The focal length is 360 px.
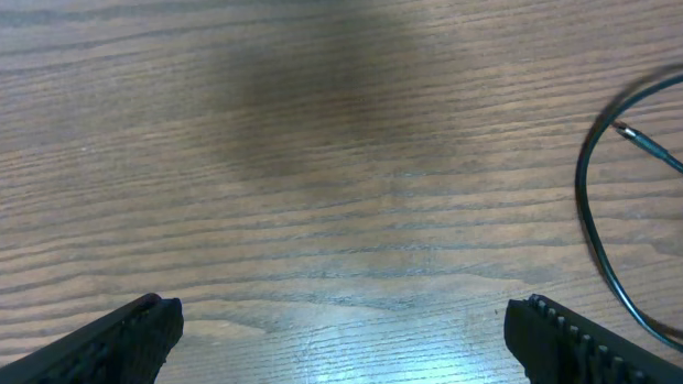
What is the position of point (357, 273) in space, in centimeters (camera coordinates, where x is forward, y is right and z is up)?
(22.1, 1.0, -5.0)

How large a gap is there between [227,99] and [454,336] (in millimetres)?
205

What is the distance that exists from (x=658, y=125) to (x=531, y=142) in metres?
0.078

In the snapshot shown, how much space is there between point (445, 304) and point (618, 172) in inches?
5.27

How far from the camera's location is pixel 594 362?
66 millimetres

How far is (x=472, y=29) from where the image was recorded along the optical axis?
8.82 inches

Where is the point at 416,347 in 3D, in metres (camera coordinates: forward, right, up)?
(0.217, 0.046, -0.095)

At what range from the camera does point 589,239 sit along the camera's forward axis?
215 mm

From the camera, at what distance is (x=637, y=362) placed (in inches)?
2.51

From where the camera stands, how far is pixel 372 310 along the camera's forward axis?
0.219m

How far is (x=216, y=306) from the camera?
0.736 ft

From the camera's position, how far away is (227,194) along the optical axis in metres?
0.227

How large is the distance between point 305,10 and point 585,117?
0.620 feet

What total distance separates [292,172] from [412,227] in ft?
0.269

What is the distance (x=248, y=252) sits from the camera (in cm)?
22.5

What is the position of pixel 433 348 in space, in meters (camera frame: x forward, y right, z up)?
(0.216, 0.056, -0.095)

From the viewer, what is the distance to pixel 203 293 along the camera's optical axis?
0.738ft

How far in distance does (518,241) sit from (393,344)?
9.9 centimetres
